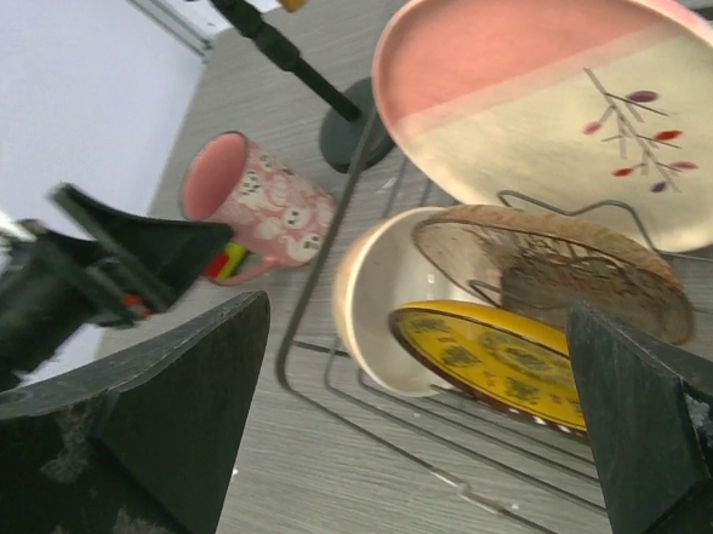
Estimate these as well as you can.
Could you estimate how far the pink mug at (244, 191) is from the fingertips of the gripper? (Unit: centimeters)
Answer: Estimated at 31.6 centimeters.
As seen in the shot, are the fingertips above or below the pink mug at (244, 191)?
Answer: In the shot, the fingertips are below the pink mug at (244, 191).
